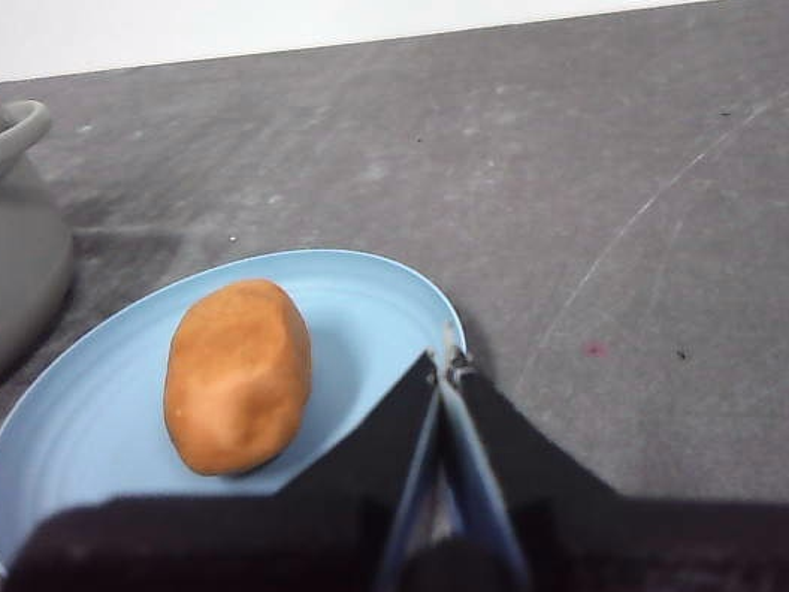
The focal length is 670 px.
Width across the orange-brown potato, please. approximately 2.1 inches
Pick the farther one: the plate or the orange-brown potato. the plate
